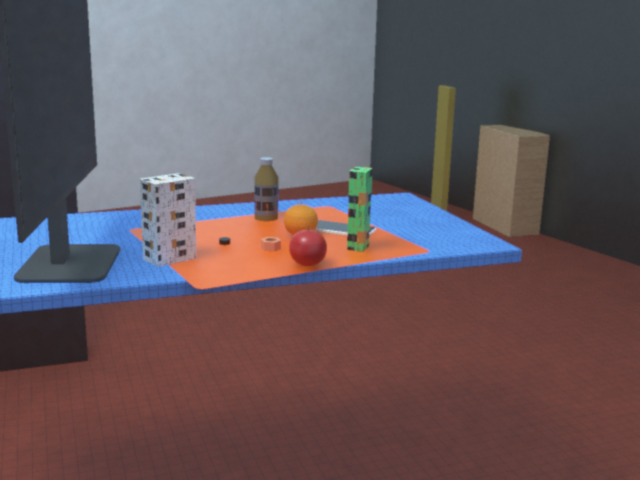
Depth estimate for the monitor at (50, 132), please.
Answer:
1.40 m
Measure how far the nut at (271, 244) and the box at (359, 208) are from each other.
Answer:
0.20 m
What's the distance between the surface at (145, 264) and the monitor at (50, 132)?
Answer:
0.33 m
